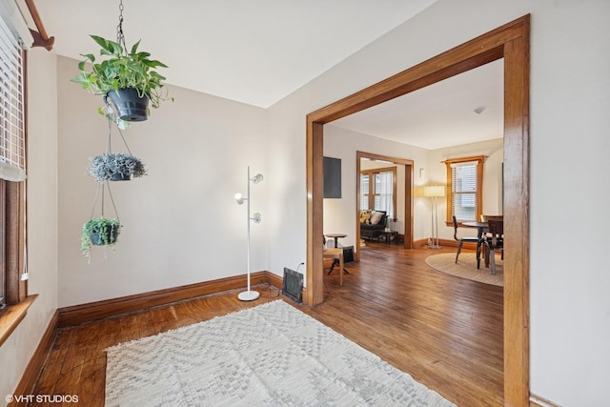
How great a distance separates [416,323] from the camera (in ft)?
8.18

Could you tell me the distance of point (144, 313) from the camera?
2.77 m

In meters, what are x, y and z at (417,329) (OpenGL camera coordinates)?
(1.06, -1.19, -2.38)

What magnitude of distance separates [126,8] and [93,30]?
20.9 inches

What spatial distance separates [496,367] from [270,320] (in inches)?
73.7

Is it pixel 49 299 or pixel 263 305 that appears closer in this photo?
pixel 49 299

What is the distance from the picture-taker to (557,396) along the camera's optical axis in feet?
4.18

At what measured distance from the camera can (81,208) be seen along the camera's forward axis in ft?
8.22

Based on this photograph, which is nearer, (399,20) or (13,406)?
(13,406)

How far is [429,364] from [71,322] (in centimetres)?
324

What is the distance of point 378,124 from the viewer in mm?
4676

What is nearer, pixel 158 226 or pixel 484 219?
pixel 158 226

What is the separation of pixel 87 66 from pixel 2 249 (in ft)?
6.49

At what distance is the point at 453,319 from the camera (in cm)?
258

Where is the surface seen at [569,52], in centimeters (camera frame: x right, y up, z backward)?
(129, 73, -123)

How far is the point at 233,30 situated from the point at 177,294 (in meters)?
2.84

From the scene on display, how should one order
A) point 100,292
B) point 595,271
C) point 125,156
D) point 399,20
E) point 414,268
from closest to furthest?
point 595,271, point 125,156, point 399,20, point 100,292, point 414,268

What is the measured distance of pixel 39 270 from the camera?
1.89 m

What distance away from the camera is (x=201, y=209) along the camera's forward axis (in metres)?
3.22

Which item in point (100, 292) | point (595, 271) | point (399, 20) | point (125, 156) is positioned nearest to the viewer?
point (595, 271)

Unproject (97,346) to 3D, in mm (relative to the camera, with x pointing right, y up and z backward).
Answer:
(-1728, -1192, -2109)

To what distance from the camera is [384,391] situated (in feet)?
5.15

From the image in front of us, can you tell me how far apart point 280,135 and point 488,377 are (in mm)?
3179
